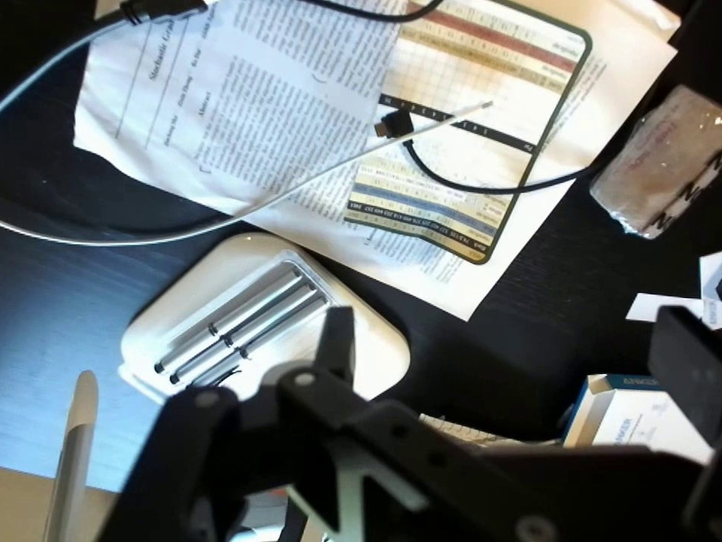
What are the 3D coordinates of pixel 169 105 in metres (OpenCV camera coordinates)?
(-0.108, -0.094, 0.323)

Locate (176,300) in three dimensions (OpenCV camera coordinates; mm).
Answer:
(-128, 21, 395)

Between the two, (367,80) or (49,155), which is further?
(49,155)

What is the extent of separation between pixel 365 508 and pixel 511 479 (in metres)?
0.03

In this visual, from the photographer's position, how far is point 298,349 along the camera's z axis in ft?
1.33

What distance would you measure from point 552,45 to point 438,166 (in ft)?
0.30

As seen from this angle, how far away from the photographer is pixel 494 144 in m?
0.33

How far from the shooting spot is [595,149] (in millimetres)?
327

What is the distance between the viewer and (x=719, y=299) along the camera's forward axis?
39.6cm

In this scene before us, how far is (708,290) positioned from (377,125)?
0.28m

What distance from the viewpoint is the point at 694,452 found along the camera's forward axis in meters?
0.48

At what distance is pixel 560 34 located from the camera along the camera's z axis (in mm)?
289

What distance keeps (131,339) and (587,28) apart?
361 mm

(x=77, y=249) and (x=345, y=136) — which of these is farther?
(x=77, y=249)

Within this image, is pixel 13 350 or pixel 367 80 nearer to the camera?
pixel 367 80

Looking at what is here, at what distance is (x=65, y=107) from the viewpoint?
328 mm

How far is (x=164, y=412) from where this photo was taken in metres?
0.11
